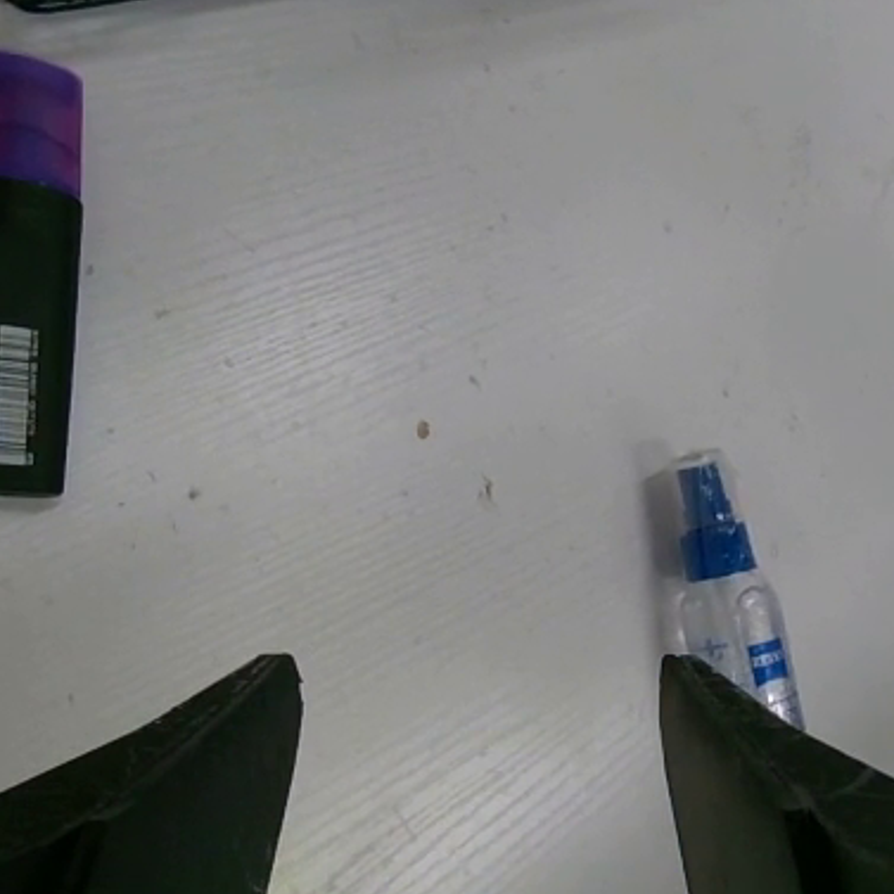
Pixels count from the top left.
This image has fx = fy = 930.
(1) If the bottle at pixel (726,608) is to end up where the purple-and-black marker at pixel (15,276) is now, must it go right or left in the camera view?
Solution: Left.
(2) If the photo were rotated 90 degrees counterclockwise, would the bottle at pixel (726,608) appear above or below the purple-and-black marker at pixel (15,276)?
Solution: Above.
